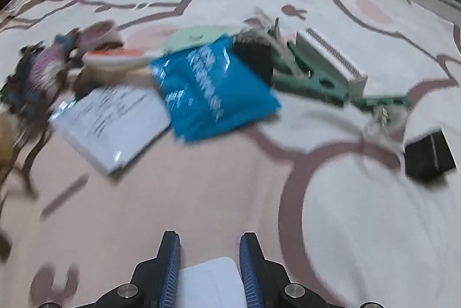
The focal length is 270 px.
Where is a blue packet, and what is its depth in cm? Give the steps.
Pixel: (211, 93)
Endpoints: (165, 104), (252, 72)
Size in pixels = √((252 - 165)² + (104 - 72)²) = 93 px
Real size ≈ 5.5 cm
Distance = focal length × real size / size in pixels = 270 × 5.5 / 93 = 16.0 cm
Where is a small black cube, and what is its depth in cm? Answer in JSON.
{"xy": [427, 155], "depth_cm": 11.1}
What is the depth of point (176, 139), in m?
0.150
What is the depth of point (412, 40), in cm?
19.6
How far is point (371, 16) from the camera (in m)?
0.214
